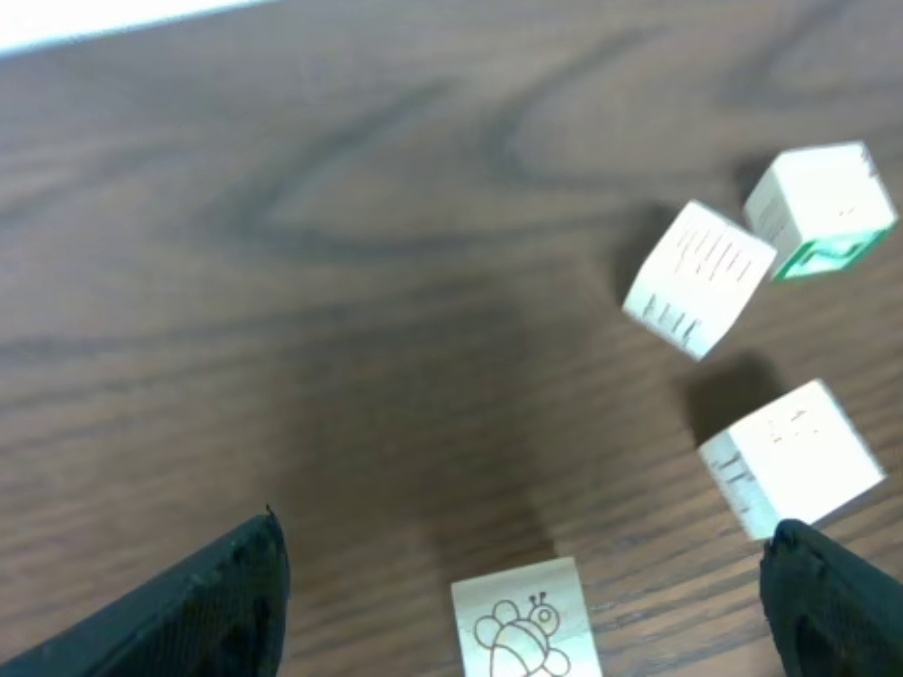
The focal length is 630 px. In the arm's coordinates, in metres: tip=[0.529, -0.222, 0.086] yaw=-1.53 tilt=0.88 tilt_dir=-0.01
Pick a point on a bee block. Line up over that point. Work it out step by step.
Bee block: at (519, 610)
Where the gripper would land: (505, 574)
Offset right in the picture ≈ 0.004 m
Offset up in the picture ≈ -0.008 m
Picture right, in the arm's axes = (cos(yaw), sin(yaw)) = (cos(-1.53), sin(-1.53)) = (0.041, -0.999)
Picture up, in the arm's axes = (-sin(yaw), cos(yaw)) = (0.999, 0.041)
Move = offset right × picture right + offset up × picture up = 0.004 × (0.041, -0.999) + (-0.008) × (0.999, 0.041) = (-0.008, -0.004) m
Target = tip + move = (0.529, -0.222) + (-0.008, -0.004) = (0.521, -0.226) m
Distance to move = √((-0.008)² + (-0.004)²) = 0.009 m
Lined up before the move (within 0.02 m)? 0.009 < 0.02, so yes
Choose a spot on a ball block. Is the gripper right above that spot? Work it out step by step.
Ball block: at (820, 213)
Where the gripper would land: (505, 574)
Offset right in the picture ≈ 0.095 m
Offset up in the picture ≈ 0.105 m
Picture right, in the arm's axes = (cos(yaw), sin(yaw)) = (cos(-1.53), sin(-1.53)) = (0.041, -0.999)
Picture up, in the arm's axes = (-sin(yaw), cos(yaw)) = (0.999, 0.041)
Move = offset right × picture right + offset up × picture up = 0.095 × (0.041, -0.999) + 0.105 × (0.999, 0.041) = (0.109, -0.091) m
Target = tip + move = (0.529, -0.222) + (0.109, -0.091) = (0.638, -0.313) m
Distance to move = √(0.109² + (-0.091)²) = 0.142 m
Lined up (within 0.02 m)? 0.142 ≥ 0.02, so no
